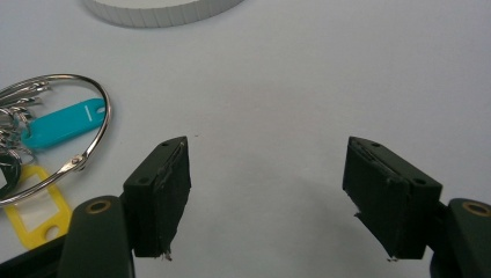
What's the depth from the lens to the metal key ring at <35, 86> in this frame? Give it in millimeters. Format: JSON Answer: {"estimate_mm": 159}
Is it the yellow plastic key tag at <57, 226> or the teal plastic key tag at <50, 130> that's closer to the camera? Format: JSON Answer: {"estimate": "yellow plastic key tag"}
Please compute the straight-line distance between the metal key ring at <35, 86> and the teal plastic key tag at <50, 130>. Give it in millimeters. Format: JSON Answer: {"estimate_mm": 41}
